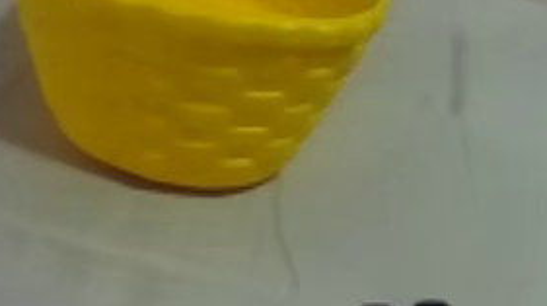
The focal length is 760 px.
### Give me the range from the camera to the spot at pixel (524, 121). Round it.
~0.51 metres

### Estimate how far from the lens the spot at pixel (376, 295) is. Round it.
~0.37 metres

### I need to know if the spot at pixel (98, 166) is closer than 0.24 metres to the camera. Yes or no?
no

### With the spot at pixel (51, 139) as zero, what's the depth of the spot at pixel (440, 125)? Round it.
~0.08 metres

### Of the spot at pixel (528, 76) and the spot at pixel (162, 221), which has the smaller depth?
the spot at pixel (162, 221)

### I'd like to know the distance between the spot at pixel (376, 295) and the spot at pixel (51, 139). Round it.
~0.20 metres

